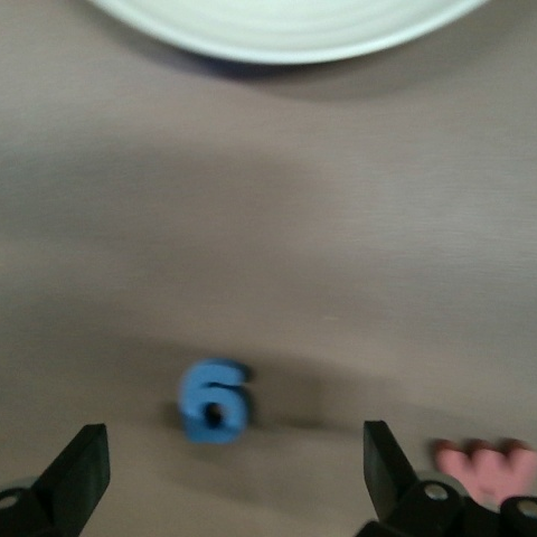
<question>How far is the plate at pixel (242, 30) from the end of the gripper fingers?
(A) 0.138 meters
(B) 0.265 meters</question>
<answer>A</answer>
